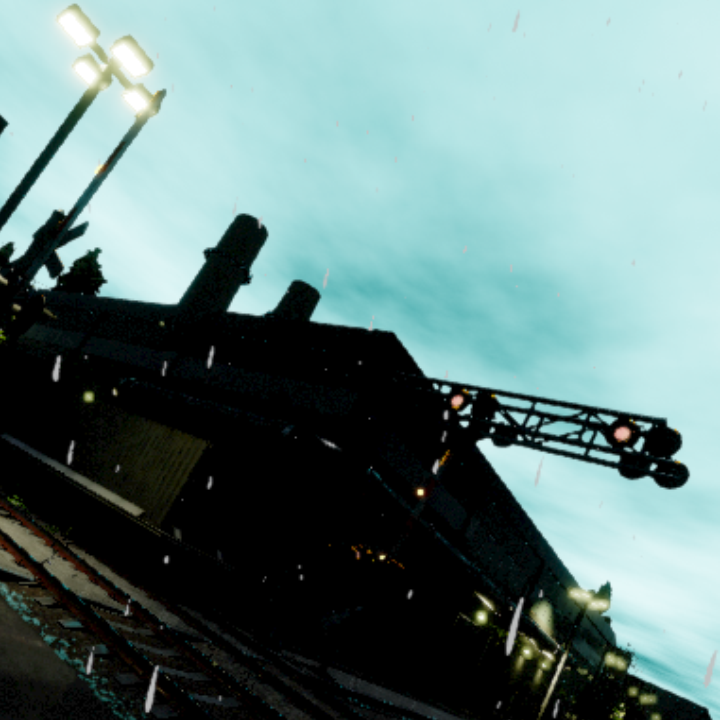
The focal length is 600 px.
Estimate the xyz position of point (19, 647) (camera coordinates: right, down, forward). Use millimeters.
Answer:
(-4084, 3471, 6499)

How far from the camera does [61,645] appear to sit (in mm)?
7080

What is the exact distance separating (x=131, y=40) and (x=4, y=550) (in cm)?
1030

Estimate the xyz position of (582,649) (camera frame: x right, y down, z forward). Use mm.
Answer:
(17460, 23049, 45891)

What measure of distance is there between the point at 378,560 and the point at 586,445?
642 cm

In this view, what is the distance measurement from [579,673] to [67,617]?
49.0m

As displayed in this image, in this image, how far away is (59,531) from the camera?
16.3 meters

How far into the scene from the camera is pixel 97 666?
691cm

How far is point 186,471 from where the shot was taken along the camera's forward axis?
15.6 meters

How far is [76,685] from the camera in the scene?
627 cm

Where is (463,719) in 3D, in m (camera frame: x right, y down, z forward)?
(5.10, 17.69, 27.55)

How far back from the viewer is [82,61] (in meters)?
14.1

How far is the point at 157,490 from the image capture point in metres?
15.7

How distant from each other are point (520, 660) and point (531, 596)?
16.0ft

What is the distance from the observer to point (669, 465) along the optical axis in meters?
13.0

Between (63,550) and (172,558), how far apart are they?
172 inches

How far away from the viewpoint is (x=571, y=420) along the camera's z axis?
15558mm

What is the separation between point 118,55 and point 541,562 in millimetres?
33413
